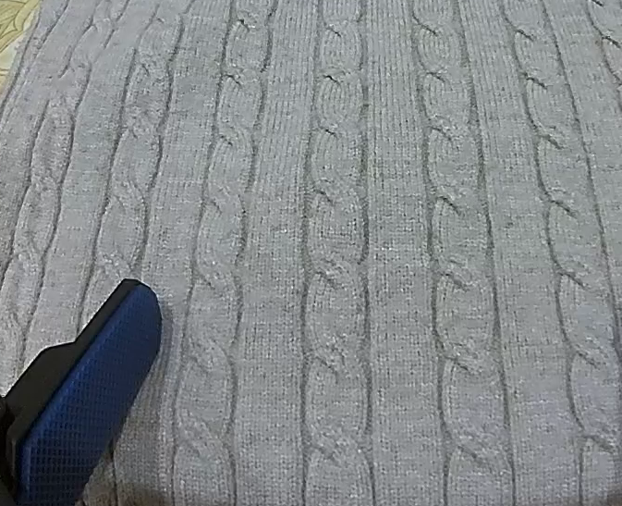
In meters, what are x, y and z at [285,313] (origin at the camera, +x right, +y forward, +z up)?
(-0.005, 0.119, -0.012)

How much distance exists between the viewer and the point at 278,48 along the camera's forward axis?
151mm

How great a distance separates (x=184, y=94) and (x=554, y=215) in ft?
0.322

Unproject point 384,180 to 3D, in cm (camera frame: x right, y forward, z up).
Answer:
(1.7, 12.9, 1.6)

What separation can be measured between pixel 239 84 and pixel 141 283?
0.205 feet

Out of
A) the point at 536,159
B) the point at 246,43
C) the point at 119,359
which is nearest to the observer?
the point at 119,359

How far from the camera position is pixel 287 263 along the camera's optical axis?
0.123 meters

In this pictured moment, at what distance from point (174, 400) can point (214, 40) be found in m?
0.099

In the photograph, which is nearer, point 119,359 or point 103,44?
point 119,359

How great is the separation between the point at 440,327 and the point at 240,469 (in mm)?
49

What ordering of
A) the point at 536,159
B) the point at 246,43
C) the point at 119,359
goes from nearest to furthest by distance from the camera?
the point at 119,359, the point at 536,159, the point at 246,43

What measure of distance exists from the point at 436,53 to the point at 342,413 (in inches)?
3.76

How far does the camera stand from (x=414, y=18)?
151 mm

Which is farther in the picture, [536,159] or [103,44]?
[103,44]

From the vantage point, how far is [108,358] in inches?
3.88

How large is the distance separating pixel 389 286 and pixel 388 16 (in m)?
0.082

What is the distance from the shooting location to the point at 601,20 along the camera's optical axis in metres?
0.144

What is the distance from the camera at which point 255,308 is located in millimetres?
120

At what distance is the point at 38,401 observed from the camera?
0.270 feet

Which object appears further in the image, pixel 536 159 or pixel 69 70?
pixel 69 70

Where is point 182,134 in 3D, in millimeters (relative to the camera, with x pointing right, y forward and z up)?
(-33, 141, 29)

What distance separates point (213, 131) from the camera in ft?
0.459

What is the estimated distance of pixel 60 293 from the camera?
0.407 ft
